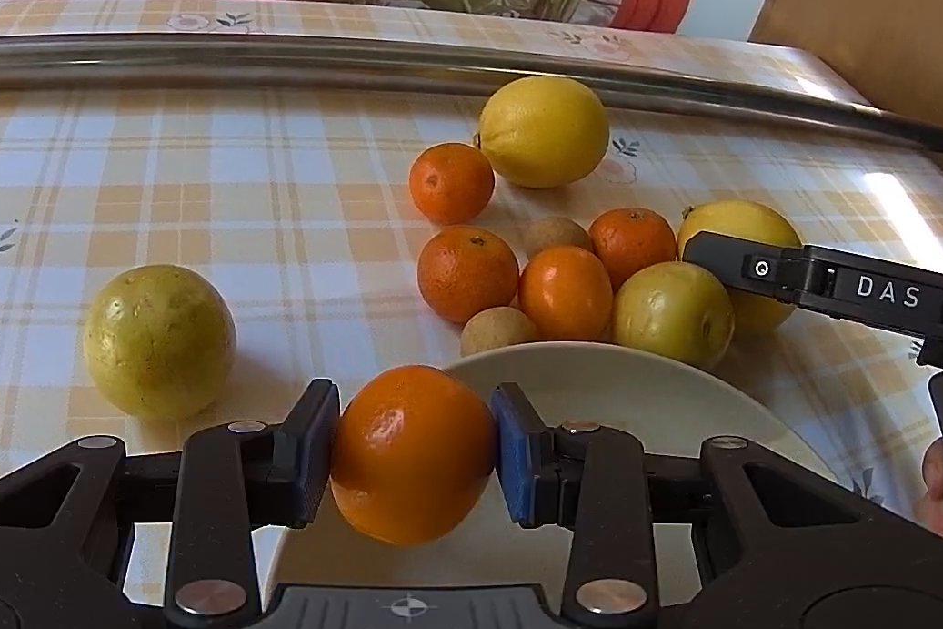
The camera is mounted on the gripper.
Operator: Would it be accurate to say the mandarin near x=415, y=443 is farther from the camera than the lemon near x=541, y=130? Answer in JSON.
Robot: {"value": "no"}
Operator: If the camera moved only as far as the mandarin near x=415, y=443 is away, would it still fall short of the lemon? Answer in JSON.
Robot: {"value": "yes"}
